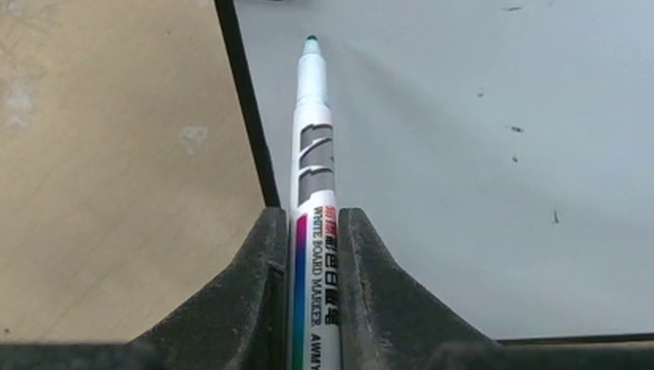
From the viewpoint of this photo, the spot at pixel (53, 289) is 0.374 meters away.
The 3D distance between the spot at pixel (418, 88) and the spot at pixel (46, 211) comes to 0.244 meters.
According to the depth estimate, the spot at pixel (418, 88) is 0.233 meters from the camera.
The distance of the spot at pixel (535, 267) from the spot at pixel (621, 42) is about 0.108 meters.
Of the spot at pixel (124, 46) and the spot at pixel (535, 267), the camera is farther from the spot at pixel (124, 46).
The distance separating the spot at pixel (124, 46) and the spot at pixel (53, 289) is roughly 0.142 meters.
